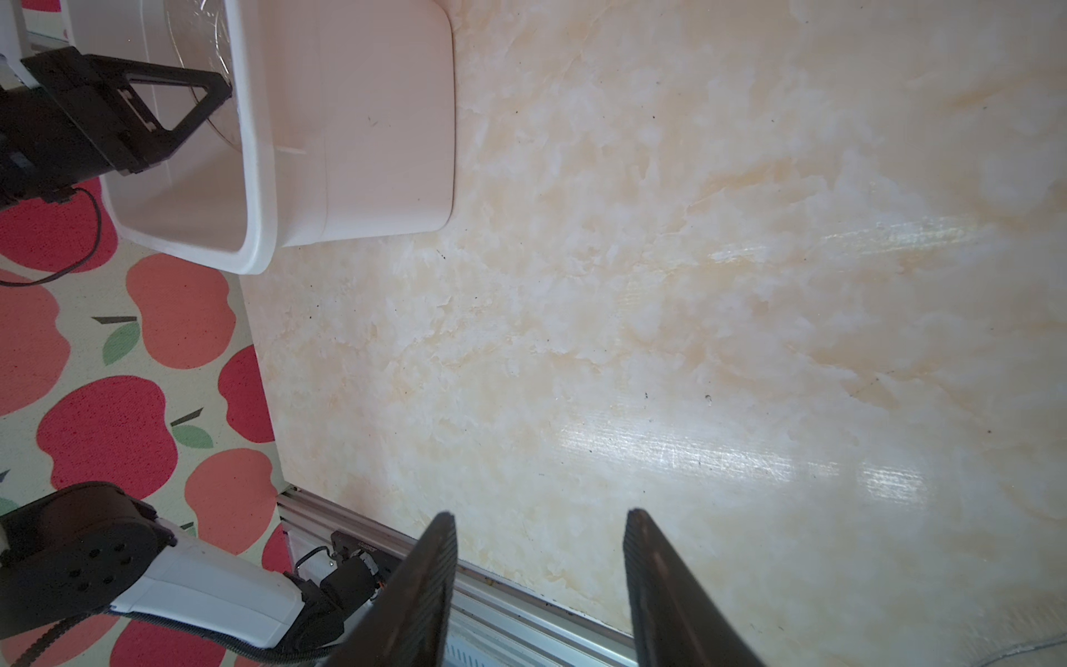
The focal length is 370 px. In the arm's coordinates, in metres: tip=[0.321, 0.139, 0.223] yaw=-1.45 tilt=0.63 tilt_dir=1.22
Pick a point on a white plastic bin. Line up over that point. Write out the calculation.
White plastic bin: pixel (342, 163)
Going straight down, the gripper lands at: (694, 342)
Error right in the image ≈ -0.214 m
Error up in the image ≈ 0.117 m
Image right, in the arm's axes = (cos(yaw), sin(yaw)) = (cos(-1.45), sin(-1.45)) = (0.121, -0.993)
Image up, in the arm's axes = (-sin(yaw), cos(yaw)) = (0.993, 0.121)
Move = error right * image right + error up * image up = -0.214 * (0.121, -0.993) + 0.117 * (0.993, 0.121) = (0.090, 0.227) m
New position = tip + move = (0.321, 0.139) + (0.090, 0.227) = (0.411, 0.366) m
Length of the move = sqrt(0.090^2 + 0.227^2) = 0.244 m
Lined up to begin with (within 0.02 m)? 0.244 >= 0.02, so no
